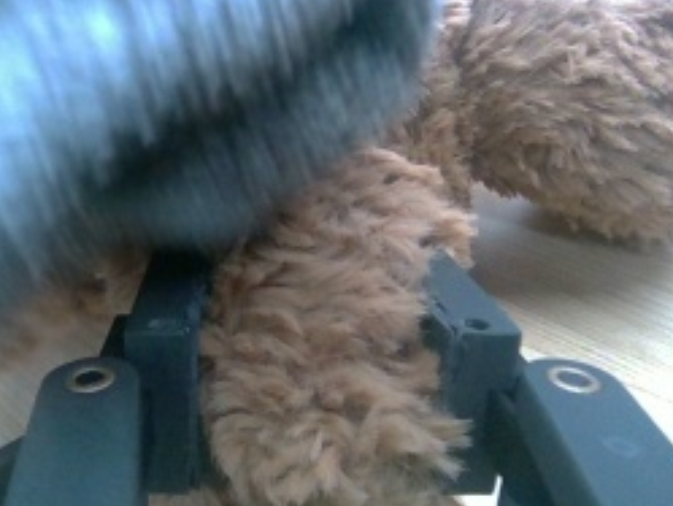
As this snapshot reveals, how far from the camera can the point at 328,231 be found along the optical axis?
8.2 cm

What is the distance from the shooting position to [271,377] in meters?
0.074

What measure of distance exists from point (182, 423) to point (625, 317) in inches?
5.47

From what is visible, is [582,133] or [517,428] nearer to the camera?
[517,428]

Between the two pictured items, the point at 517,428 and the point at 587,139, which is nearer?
the point at 517,428

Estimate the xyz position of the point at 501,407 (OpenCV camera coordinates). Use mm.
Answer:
(20, 19, 76)

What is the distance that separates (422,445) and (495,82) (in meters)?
0.104

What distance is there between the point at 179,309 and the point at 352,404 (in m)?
0.025

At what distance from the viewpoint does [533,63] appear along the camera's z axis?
0.142 m

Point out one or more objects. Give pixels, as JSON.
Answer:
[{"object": "grey knitted cloth", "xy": [12, 98]}]

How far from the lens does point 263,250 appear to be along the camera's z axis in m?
0.081

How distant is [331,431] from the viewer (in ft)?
0.240

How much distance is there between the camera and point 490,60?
0.146 m

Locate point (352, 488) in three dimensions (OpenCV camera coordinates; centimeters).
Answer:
(0.2, 2.8, 7.2)

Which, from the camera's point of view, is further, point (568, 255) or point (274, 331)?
point (568, 255)

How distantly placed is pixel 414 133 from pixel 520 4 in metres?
0.036

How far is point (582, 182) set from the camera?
0.164 meters

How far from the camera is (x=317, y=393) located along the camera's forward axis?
75 millimetres
